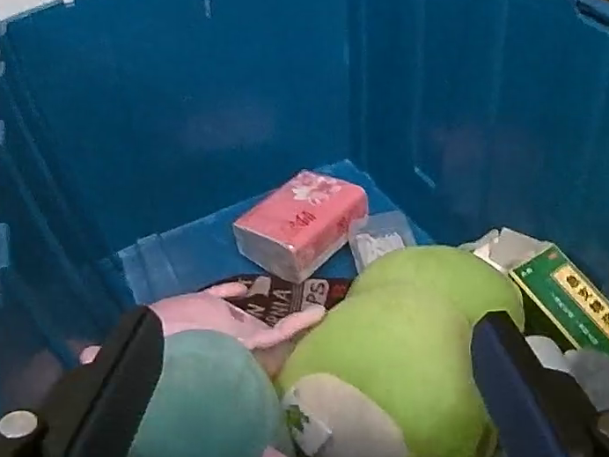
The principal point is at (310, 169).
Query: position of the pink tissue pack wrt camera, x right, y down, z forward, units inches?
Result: [-0.4, 1.7, 20.9]
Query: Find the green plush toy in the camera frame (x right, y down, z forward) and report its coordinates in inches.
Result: [1.8, 3.8, 10.3]
